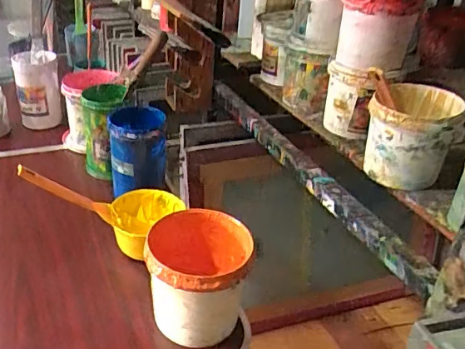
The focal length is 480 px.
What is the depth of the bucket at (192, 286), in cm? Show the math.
Opposite edges: (199, 208), (199, 348)
Physical span: about 17.4 cm
Apparent span = 348 - 208 = 140 px
Distance = focal length * physical span / apparent span = 480 * 17.4 / 140 = 59.7 cm
